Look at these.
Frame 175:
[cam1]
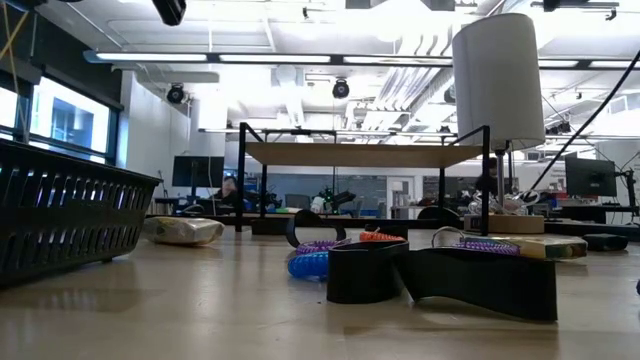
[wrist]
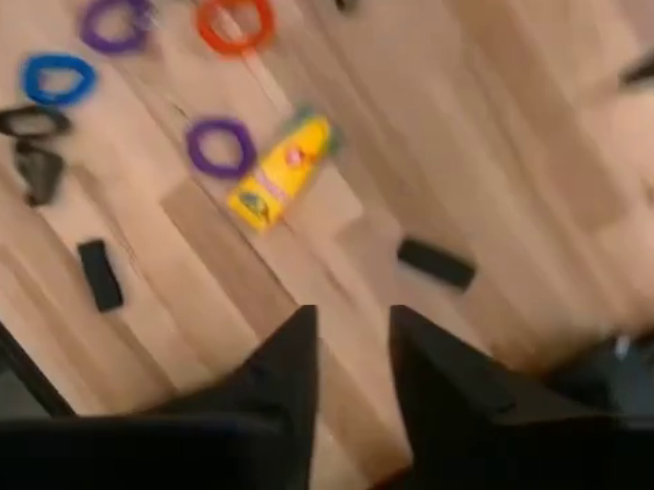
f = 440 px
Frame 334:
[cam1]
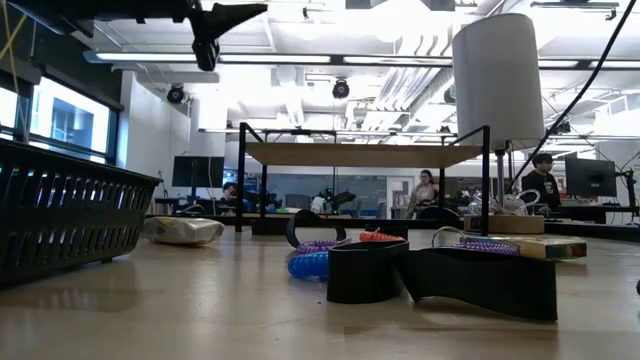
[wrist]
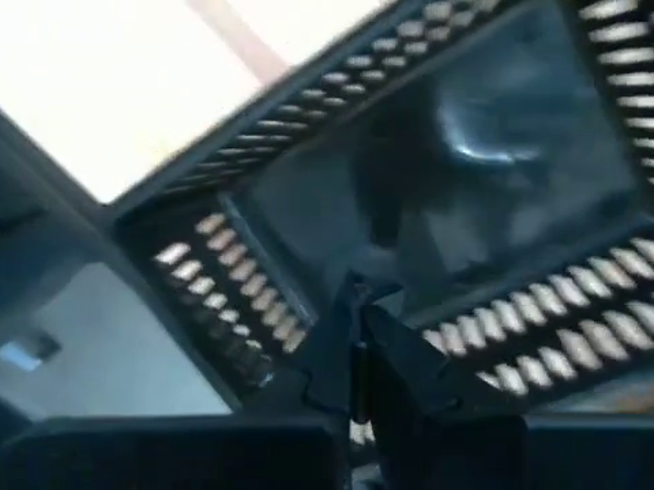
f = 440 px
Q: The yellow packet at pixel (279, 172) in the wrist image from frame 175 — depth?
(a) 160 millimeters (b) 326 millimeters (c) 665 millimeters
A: b
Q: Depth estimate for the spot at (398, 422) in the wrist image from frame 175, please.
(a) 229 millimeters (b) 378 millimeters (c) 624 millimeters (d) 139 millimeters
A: b
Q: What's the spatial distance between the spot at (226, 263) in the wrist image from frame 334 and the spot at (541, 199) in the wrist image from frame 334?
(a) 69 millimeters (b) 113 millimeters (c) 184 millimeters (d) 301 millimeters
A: b
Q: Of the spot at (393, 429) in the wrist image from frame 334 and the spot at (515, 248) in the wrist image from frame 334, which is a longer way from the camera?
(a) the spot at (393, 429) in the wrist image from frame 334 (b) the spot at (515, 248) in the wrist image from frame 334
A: b
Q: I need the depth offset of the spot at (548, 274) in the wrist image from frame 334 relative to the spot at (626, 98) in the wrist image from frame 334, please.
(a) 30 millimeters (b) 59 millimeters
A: a
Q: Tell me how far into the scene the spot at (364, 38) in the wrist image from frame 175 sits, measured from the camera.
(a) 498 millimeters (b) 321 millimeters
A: b
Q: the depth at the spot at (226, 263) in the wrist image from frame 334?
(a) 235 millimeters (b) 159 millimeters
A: b
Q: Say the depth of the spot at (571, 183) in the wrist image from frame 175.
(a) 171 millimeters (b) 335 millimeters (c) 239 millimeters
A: b
